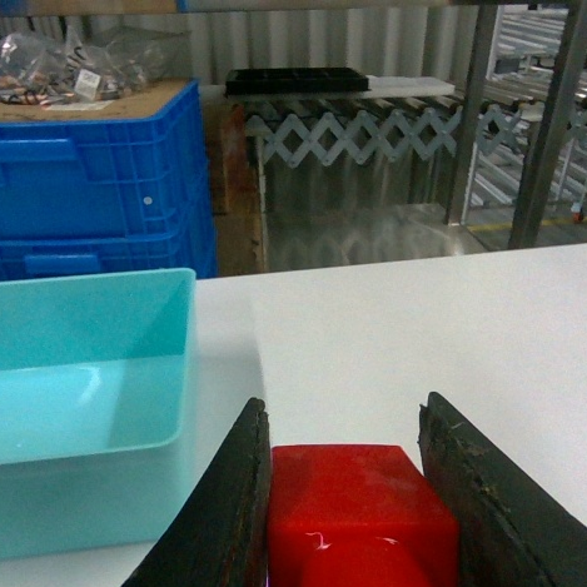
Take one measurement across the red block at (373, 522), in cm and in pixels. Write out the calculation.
Physical size ≈ 2.9 cm
Endpoints: (268, 522), (456, 522)
Size in the image = 456 - 268 = 188 px
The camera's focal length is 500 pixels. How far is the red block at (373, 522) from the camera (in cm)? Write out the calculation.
Depth = focal length · physical size / size in the image = 500 · 2.9 / 188 = 7.7 cm
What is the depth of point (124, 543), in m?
0.353
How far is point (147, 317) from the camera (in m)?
0.511
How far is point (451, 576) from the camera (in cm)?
7.6
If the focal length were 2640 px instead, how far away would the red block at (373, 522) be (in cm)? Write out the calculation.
Depth = focal length · physical size / size in the image = 2640 · 2.9 / 188 = 40.7 cm
